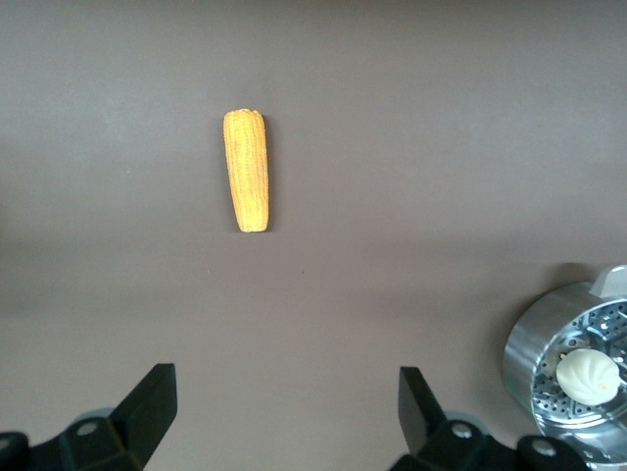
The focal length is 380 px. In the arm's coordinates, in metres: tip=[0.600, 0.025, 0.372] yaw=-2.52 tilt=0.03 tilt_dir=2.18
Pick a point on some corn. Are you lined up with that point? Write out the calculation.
Corn: at (245, 130)
Spot straight below the gripper: (305, 240)
Error right in the image ~ -0.071 m
Error up in the image ~ 0.144 m
Image right, in the arm's axes = (cos(yaw), sin(yaw)) = (cos(-2.52), sin(-2.52)) = (-0.813, -0.582)
Image up, in the arm's axes = (-sin(yaw), cos(yaw)) = (0.582, -0.813)
Move = error right * image right + error up * image up = -0.071 * (-0.813, -0.582) + 0.144 * (0.582, -0.813) = (0.142, -0.076) m
New position = tip + move = (0.600, 0.025) + (0.142, -0.076) = (0.742, -0.051) m
Length of the move = sqrt(0.142**2 + (-0.076)**2) = 0.161 m
Lined up (within 0.02 m)? 0.161 >= 0.02, so no
